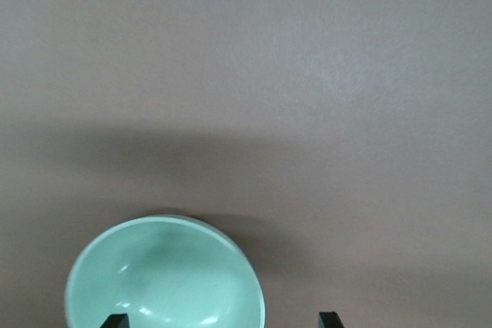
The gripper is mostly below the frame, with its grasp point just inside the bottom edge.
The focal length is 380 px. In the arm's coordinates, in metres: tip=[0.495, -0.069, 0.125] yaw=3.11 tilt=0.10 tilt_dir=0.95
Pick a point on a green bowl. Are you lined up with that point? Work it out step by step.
Green bowl: pixel (166, 307)
Spot straight below the gripper: (243, 229)
Gap right in the picture ≈ -0.062 m
Gap up in the picture ≈ -0.063 m
Picture right, in the arm's axes = (cos(yaw), sin(yaw)) = (cos(3.11), sin(3.11)) = (-1.000, 0.032)
Picture up, in the arm's axes = (-sin(yaw), cos(yaw)) = (-0.032, -1.000)
Move = gap right × picture right + gap up × picture up = -0.062 × (-1.000, 0.032) + (-0.063) × (-0.032, -1.000) = (0.064, 0.061) m
Goal = tip + move = (0.495, -0.069) + (0.064, 0.061) = (0.559, -0.008) m
Length of the move = √(0.064² + 0.061²) = 0.088 m
Lined up (within 0.02 m)? 0.088 ≥ 0.02, so no
